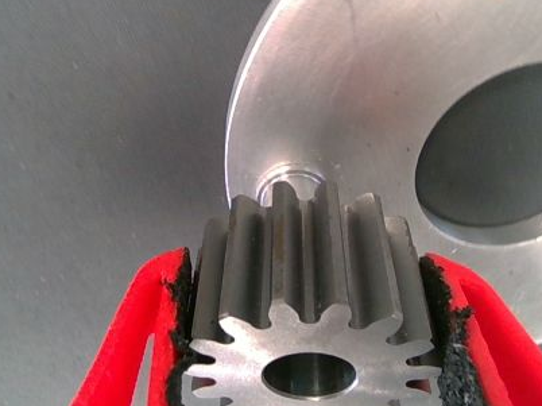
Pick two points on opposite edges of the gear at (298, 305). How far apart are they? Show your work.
True size ≈ 3.7 cm
Opposite edges: (194, 297), (428, 317)
Size in pixels = √((428 - 194)² + (317 - 297)²) = 235 px
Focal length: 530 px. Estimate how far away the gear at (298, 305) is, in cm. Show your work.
Distance = focal length · true size / size in pixels = 530 · 3.7 / 235 = 8.3 cm
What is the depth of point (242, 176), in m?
0.117
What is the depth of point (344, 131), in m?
0.112
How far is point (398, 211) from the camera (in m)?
0.125
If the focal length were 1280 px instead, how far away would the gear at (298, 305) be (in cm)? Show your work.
Distance = focal length · true size / size in pixels = 1280 · 3.7 / 235 = 20.2 cm
